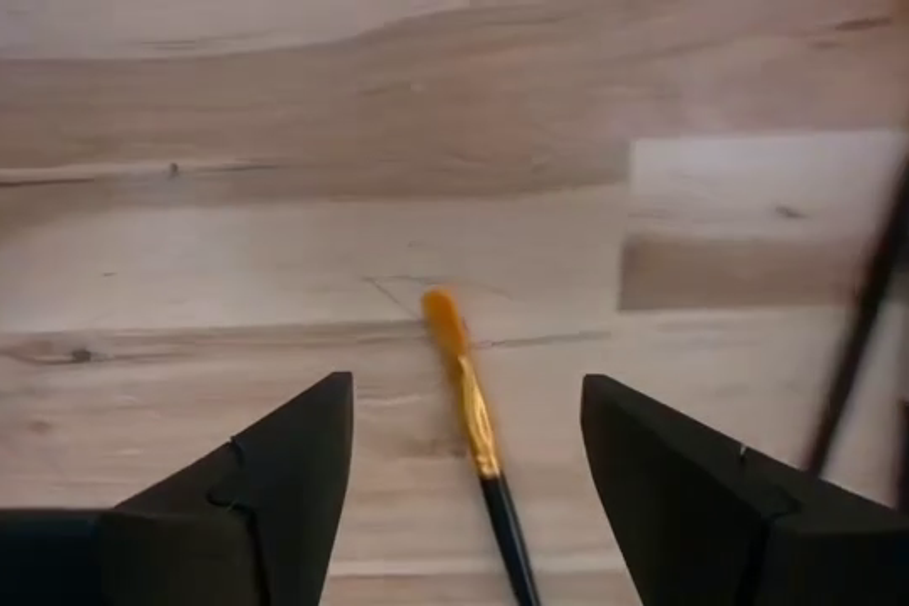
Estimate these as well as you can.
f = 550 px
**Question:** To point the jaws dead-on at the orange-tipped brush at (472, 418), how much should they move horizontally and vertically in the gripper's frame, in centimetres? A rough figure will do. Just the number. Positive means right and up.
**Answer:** [1, -3]

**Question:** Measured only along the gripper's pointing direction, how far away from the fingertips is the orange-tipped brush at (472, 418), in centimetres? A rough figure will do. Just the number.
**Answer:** 4

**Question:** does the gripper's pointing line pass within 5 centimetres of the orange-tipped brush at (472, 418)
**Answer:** Yes

